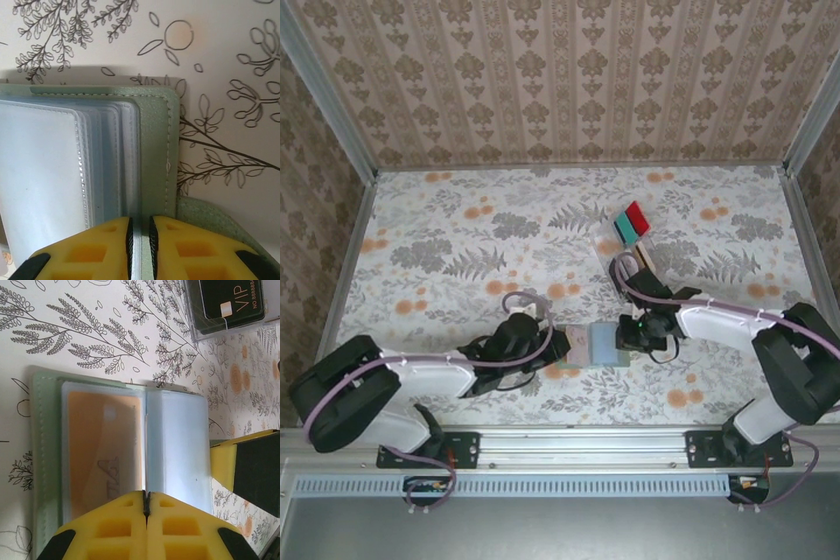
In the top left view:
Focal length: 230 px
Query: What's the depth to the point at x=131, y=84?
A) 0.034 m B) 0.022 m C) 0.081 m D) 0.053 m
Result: C
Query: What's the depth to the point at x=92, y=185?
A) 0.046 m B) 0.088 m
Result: B
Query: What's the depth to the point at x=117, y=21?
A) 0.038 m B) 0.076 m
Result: B
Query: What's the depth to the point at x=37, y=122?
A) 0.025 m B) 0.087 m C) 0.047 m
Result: B
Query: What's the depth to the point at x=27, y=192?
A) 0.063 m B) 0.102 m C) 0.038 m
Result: B
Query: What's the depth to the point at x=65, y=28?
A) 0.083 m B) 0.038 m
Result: A
